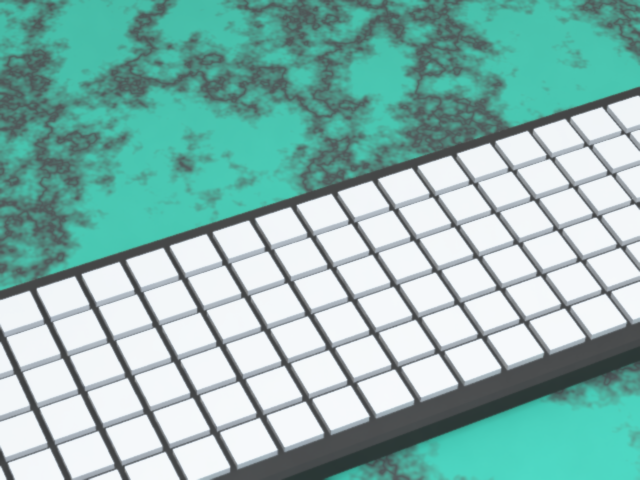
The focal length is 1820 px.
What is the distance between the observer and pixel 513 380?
2.305 feet

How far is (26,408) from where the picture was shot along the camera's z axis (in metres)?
0.684

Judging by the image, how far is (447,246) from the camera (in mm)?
746

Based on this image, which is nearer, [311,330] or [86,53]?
[311,330]

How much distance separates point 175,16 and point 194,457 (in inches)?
10.68

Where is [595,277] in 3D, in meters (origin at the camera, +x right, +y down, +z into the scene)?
(0.112, 0.015, 0.740)

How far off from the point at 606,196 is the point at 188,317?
0.187m

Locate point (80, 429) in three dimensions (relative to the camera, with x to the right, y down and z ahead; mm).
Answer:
(-89, 70, 676)

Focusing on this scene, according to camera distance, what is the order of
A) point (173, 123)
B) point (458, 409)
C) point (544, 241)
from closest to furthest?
point (458, 409), point (544, 241), point (173, 123)

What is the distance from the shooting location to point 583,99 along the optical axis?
83.4 cm

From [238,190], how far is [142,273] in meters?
0.076

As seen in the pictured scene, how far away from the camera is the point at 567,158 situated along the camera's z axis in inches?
30.83

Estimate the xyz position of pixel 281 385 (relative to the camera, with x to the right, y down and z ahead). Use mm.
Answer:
(-15, 55, 693)

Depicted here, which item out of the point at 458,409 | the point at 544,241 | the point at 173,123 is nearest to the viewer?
the point at 458,409

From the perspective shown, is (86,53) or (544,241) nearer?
(544,241)

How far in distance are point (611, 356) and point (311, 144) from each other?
0.573 feet

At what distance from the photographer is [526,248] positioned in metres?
0.747

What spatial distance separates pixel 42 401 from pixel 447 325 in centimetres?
16.0

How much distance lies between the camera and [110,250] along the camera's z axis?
76.1cm

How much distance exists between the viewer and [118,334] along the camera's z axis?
0.709 metres

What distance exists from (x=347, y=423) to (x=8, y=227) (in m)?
0.182

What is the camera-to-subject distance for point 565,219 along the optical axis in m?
0.758

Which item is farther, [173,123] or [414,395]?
[173,123]
